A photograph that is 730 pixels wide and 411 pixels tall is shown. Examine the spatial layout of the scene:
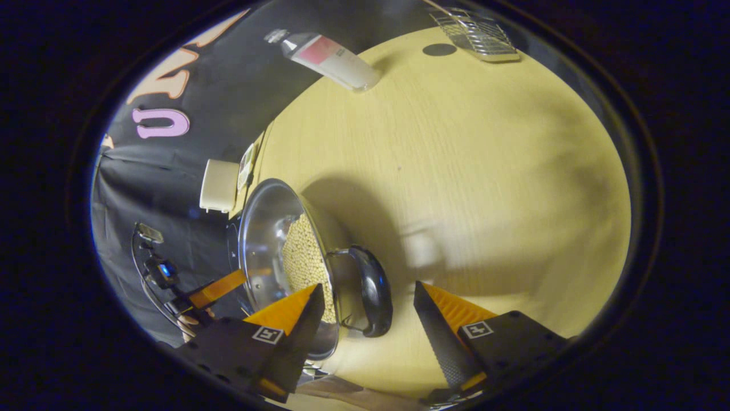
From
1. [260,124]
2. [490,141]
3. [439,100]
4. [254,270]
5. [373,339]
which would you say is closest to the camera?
[490,141]

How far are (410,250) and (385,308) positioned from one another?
8.5 centimetres

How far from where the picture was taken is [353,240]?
0.756 feet

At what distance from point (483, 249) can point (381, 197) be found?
128mm

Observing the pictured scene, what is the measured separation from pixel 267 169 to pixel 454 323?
0.528 m

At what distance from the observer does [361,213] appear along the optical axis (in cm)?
22.7

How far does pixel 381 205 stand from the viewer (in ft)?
0.690

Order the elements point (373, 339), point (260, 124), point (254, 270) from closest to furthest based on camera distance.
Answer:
point (373, 339)
point (254, 270)
point (260, 124)

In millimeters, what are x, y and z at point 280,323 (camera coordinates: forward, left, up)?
(79, 50, -75)

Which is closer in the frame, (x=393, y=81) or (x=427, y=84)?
(x=427, y=84)

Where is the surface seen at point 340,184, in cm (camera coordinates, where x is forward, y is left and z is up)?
(25.6, 3.6, 4.2)

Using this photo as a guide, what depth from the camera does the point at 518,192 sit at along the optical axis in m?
0.122

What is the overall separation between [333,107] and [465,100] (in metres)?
0.237

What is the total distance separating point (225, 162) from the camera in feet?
2.118

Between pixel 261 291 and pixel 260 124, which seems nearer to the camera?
pixel 261 291

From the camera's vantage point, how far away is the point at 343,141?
0.862 feet

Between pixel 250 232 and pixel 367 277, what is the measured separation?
28.4 cm

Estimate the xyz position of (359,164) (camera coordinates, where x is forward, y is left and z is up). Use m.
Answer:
(0.237, 0.008, 0.069)

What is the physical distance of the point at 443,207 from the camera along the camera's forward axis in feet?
0.546

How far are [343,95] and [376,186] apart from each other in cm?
22.9

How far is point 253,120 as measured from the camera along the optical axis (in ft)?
1.528

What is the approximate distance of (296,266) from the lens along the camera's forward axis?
0.973 feet

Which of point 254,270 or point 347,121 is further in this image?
point 254,270
